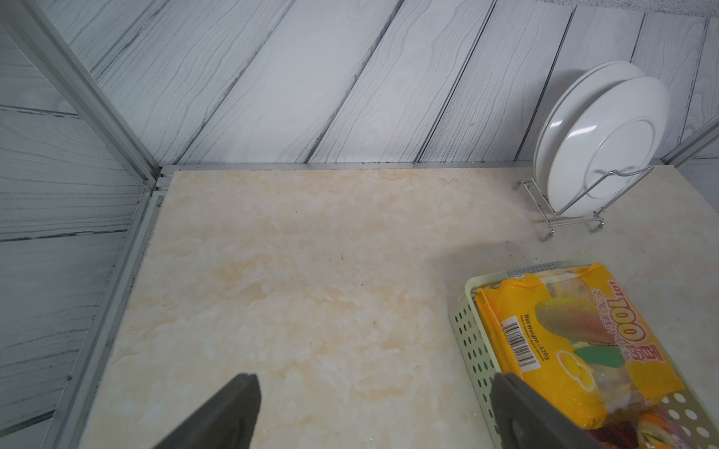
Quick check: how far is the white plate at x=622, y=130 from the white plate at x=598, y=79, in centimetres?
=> About 7.5 centimeters apart.
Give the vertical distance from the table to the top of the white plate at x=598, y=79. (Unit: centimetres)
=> Its top is 20.7 centimeters up.
